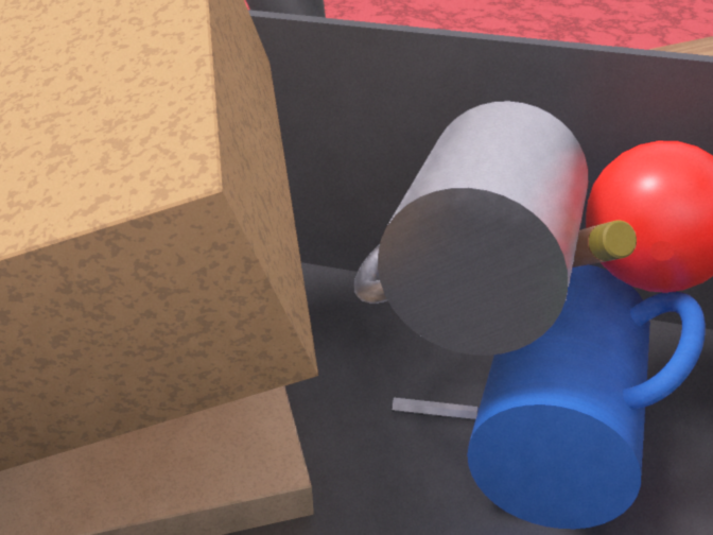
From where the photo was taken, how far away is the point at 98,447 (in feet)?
1.41

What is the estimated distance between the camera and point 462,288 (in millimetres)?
352

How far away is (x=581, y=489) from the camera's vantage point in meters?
0.39

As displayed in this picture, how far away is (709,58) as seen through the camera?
443 millimetres

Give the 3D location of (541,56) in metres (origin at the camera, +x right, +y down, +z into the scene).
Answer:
(0.099, -0.113, 0.465)

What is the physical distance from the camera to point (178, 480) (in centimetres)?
41.2

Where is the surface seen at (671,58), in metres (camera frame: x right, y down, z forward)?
(0.162, -0.107, 0.445)

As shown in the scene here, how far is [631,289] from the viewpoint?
1.468 feet

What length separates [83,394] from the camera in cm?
31.0

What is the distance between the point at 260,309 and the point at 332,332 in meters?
0.24

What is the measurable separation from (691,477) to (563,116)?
202mm

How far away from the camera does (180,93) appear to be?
0.967 ft

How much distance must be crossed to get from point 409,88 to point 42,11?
208 mm

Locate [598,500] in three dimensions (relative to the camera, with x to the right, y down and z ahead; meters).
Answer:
(0.109, 0.104, 0.388)

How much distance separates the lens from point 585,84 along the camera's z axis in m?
0.47

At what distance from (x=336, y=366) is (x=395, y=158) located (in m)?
0.13
